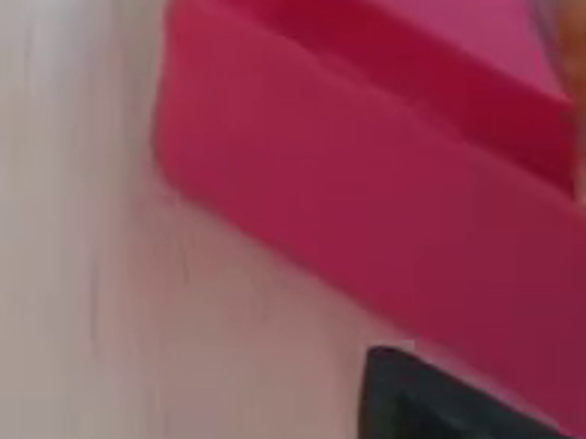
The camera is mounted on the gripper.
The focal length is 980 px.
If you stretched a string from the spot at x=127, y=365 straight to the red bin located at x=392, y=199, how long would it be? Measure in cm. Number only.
6.8

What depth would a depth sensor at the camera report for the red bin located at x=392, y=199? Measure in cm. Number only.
22.5

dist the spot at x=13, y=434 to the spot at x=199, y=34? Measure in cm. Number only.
9.5

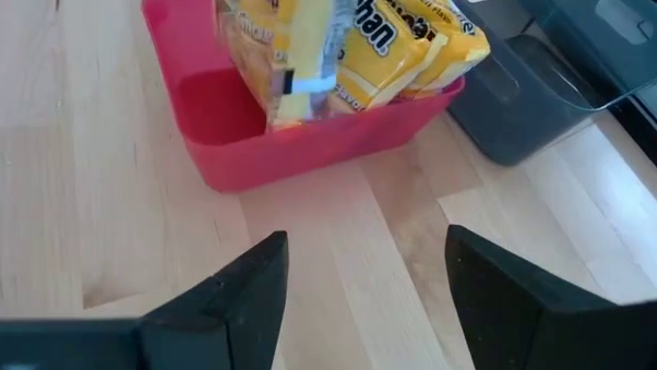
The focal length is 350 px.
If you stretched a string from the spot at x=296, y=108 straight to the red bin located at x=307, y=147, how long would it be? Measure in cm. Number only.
3.5

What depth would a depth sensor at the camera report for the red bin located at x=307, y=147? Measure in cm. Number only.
21.3

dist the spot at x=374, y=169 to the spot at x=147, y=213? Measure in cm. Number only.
15.5

